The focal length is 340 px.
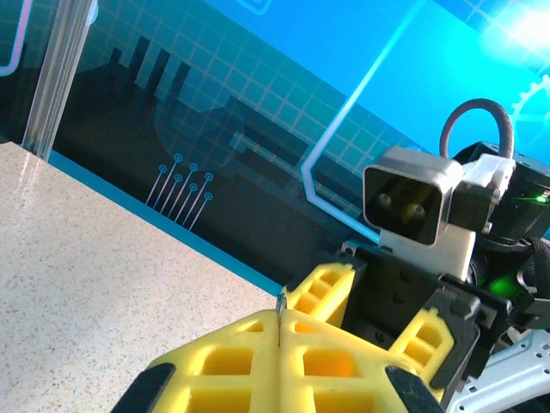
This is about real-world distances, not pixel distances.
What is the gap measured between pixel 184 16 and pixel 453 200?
593 mm

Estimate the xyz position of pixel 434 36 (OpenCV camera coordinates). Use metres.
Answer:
(0.262, -0.278, 0.543)

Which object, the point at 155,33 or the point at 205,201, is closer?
the point at 155,33

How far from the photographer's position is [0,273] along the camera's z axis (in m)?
0.433

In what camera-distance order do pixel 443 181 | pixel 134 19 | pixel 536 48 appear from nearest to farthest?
pixel 443 181 → pixel 536 48 → pixel 134 19

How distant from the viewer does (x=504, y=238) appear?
0.218 metres

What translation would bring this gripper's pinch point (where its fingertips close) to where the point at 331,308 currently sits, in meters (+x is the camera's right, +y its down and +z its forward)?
(0.028, 0.019, 0.079)

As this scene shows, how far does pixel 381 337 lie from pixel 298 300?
0.213 ft

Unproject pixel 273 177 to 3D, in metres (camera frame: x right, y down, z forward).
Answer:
(-0.003, -0.057, 0.674)

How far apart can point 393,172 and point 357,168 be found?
49.5 centimetres

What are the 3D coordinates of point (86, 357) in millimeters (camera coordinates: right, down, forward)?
(-231, 186, 406)

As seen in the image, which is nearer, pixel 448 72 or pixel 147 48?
pixel 448 72

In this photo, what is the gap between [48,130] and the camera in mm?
682

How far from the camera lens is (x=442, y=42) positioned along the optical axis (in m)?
0.545

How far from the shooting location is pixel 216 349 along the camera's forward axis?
0.071 m

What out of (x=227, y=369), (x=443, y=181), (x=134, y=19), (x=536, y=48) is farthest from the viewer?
(x=134, y=19)

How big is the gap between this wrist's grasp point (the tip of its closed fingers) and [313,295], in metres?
0.087

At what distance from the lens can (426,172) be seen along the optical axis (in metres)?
0.156

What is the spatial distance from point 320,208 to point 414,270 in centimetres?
50.3

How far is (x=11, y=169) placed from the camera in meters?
0.592

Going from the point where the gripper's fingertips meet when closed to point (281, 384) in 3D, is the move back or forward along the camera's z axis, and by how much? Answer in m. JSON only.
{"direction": "back", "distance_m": 0.035}

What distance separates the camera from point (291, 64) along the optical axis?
1.938ft

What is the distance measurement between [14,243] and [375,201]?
527 millimetres

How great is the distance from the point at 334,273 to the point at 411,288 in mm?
43

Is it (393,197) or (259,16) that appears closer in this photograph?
(393,197)

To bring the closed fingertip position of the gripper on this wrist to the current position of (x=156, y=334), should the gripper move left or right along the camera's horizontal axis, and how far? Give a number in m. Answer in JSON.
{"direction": "left", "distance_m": 0.174}

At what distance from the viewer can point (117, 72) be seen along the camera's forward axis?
2.095ft
